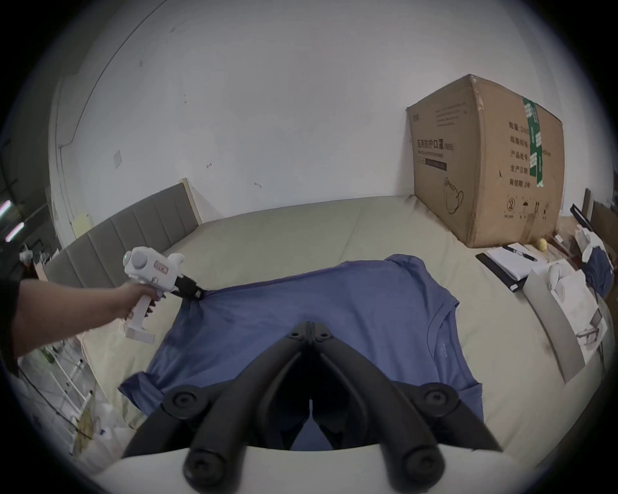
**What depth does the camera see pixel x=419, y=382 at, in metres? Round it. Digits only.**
0.18

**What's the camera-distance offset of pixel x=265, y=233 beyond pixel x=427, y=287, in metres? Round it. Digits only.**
0.45

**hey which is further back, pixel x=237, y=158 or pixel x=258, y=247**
pixel x=237, y=158

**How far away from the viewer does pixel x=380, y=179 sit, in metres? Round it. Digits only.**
0.93

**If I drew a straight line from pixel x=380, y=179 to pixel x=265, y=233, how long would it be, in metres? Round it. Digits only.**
0.69

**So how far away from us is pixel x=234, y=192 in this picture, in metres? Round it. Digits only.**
1.13

